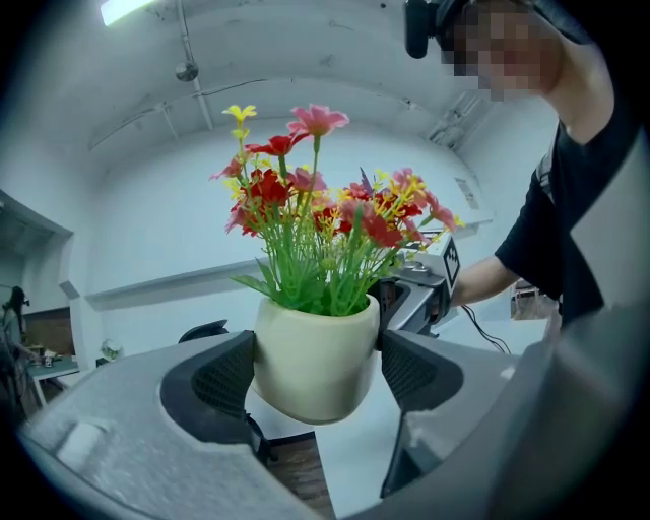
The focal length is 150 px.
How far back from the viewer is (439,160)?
1.786 metres

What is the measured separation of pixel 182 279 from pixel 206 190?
28.98 inches

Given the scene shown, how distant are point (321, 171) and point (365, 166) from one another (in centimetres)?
48.0

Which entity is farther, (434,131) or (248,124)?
(434,131)

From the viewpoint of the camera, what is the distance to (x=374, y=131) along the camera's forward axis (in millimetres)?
1613

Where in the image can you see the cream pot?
(313, 345)

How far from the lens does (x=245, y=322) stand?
0.982 metres

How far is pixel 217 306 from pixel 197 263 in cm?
33.9

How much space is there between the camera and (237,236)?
38.31 inches

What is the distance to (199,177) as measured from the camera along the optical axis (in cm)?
102.6

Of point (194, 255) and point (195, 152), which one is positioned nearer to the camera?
point (194, 255)

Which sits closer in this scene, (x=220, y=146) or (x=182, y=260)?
(x=182, y=260)

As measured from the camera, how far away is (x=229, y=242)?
0.953 metres

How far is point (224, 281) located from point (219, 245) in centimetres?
27.9

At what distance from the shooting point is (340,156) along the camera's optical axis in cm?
134.2

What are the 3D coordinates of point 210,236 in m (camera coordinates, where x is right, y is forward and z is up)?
(-0.770, 0.938, 0.148)

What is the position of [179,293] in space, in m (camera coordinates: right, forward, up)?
(-1.094, 0.922, -0.278)

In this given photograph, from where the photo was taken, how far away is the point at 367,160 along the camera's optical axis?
140.1 centimetres
